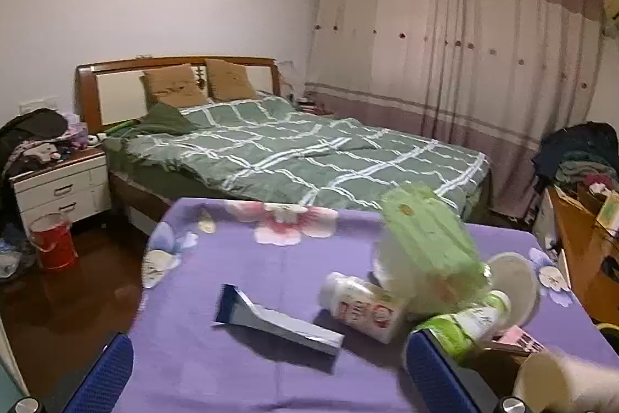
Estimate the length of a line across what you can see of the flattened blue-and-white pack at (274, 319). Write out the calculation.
True size: about 12.1 cm
Edge pixels: (217, 302), (342, 339)
Size in the image = sqrt((342 - 217)^2 + (339 - 302)^2) = 130 px
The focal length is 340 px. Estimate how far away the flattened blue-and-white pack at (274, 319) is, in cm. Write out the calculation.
Depth = focal length * true size / size in the image = 340 * 12.1 / 130 = 31.6 cm
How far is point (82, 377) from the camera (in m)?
0.078
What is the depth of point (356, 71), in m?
2.991
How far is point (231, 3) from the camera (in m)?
2.308
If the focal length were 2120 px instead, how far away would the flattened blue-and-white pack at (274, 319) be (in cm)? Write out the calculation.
Depth = focal length * true size / size in the image = 2120 * 12.1 / 130 = 197.3 cm
